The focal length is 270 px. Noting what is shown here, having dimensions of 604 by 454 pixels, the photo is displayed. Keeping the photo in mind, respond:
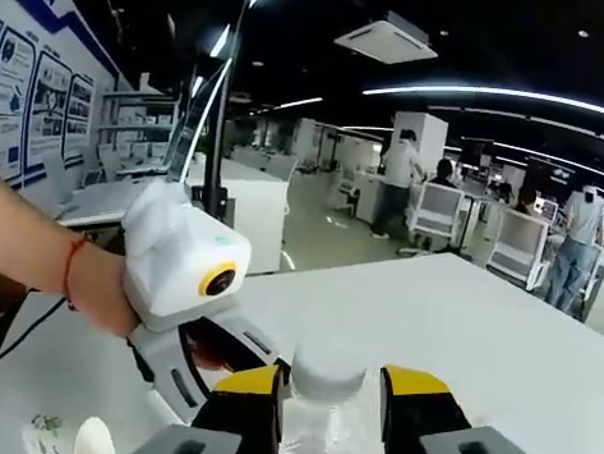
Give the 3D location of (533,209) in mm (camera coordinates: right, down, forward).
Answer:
(2006, -205, 1719)

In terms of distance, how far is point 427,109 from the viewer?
16.244 ft

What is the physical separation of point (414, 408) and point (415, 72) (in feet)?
15.27

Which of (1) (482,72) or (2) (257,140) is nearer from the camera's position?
(1) (482,72)

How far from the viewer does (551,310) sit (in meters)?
0.48

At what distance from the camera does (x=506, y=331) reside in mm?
390

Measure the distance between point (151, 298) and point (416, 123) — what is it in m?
5.69

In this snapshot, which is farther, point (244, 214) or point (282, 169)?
point (282, 169)

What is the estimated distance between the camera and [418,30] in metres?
2.22

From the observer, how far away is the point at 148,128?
4116 mm

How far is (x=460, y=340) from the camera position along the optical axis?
0.37 m

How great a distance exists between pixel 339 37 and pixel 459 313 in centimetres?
334.1

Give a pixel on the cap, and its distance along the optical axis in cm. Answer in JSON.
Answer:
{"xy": [328, 384], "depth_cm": 10.7}

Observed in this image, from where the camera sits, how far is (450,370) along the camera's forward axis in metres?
0.30

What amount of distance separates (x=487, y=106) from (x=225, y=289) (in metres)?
5.77

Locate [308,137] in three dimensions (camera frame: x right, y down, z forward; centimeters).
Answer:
(10.8, -181.0, 525.7)

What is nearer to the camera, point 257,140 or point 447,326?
point 447,326

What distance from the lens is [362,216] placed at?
419.0 cm
